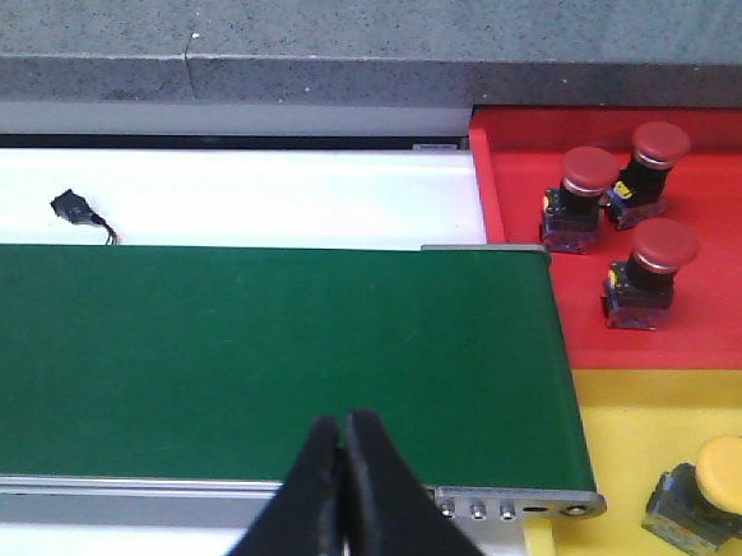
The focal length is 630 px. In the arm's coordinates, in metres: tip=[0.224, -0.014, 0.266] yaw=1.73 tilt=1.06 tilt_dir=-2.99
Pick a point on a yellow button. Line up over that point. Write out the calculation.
Yellow button: pixel (722, 466)
Going straight down, the gripper lands: below the picture
Error right in the picture ≈ 0.174 m
Error up in the picture ≈ 0.076 m
Picture right, in the arm's axes = (cos(yaw), sin(yaw)) = (cos(1.73), sin(1.73)) = (-0.159, 0.987)
Picture up, in the arm's axes = (-sin(yaw), cos(yaw)) = (-0.987, -0.159)
Move = error right × picture right + error up × picture up = 0.174 × (-0.159, 0.987) + 0.076 × (-0.987, -0.159) = (-0.103, 0.160) m
Target = tip + move = (0.224, -0.014) + (-0.103, 0.160) = (0.121, 0.146) m
Length of the move = √((-0.103)² + 0.160²) = 0.190 m
Lined up already (within 0.02 m)? 0.190 ≥ 0.02, so no
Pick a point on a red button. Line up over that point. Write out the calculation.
Red button: pixel (661, 140)
Going straight down, the gripper lands: below the picture
Error right in the picture ≈ 0.219 m
Error up in the picture ≈ 0.308 m
Picture right, in the arm's axes = (cos(yaw), sin(yaw)) = (cos(1.73), sin(1.73)) = (-0.159, 0.987)
Picture up, in the arm's axes = (-sin(yaw), cos(yaw)) = (-0.987, -0.159)
Move = error right × picture right + error up × picture up = 0.219 × (-0.159, 0.987) + 0.308 × (-0.987, -0.159) = (-0.339, 0.167) m
Target = tip + move = (0.224, -0.014) + (-0.339, 0.167) = (-0.115, 0.153) m
Length of the move = √((-0.339)² + 0.167²) = 0.378 m
Lined up already (within 0.02 m)? 0.378 ≥ 0.02, so no
